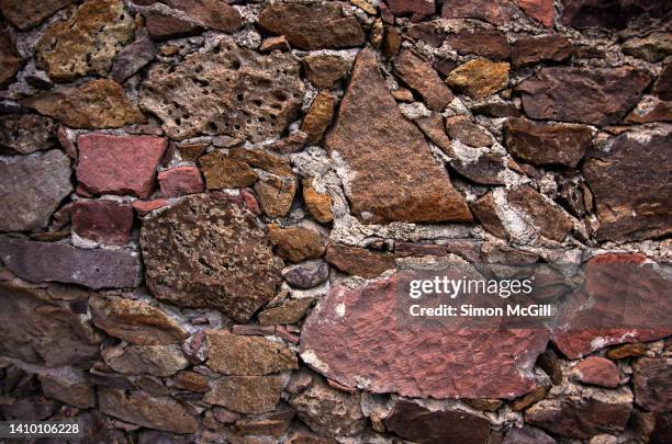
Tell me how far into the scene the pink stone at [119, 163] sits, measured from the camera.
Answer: approx. 92.5cm
